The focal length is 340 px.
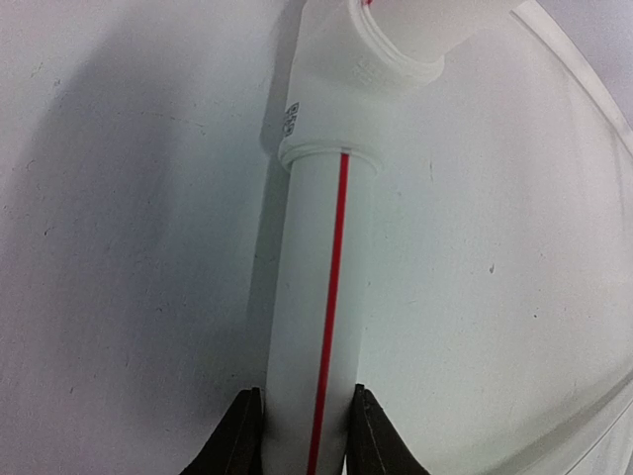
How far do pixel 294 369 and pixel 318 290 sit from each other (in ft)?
0.070

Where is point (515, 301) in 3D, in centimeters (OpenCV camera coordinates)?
(11.6, 3.9, 16.2)

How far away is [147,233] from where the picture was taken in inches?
3.58

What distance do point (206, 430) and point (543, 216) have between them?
225mm

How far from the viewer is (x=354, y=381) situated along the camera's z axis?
84mm

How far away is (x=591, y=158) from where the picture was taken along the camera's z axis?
264 mm

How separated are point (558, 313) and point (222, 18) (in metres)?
0.263

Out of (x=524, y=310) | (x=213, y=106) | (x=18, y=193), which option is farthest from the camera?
(x=524, y=310)

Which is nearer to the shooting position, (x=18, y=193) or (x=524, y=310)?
(x=18, y=193)

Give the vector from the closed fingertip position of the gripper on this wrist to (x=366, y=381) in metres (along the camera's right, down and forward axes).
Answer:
(0.021, 0.004, 0.021)

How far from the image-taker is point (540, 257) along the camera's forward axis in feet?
0.590

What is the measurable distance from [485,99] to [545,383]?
0.629 ft

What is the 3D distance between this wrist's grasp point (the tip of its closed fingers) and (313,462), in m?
0.022

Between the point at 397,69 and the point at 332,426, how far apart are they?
0.311 ft

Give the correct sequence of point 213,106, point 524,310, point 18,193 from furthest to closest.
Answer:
point 524,310 → point 213,106 → point 18,193

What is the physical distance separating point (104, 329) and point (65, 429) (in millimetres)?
37

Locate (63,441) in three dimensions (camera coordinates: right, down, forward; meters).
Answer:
(-0.074, 0.064, 0.070)

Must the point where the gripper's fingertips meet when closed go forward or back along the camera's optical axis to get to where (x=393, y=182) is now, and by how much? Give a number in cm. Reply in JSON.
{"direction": "forward", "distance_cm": 3.7}

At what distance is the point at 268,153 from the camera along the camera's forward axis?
110mm

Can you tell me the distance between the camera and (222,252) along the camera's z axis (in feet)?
0.327

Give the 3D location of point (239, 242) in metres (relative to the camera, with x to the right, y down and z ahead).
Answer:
(-0.021, 0.003, 0.102)

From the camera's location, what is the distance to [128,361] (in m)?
0.083

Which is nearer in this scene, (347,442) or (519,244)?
(347,442)

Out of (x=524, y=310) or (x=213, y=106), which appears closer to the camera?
(x=213, y=106)

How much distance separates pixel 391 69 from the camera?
3.19 inches

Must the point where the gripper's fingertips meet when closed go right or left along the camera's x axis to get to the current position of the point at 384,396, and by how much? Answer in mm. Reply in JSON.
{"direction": "right", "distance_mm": 29}

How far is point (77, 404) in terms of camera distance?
0.074 meters
